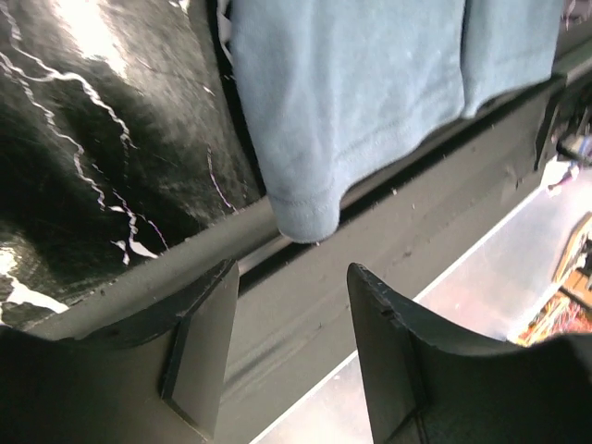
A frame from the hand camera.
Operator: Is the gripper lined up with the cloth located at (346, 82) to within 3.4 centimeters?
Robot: no
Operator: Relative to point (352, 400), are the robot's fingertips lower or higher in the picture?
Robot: higher
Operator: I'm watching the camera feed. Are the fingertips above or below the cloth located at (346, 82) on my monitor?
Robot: below
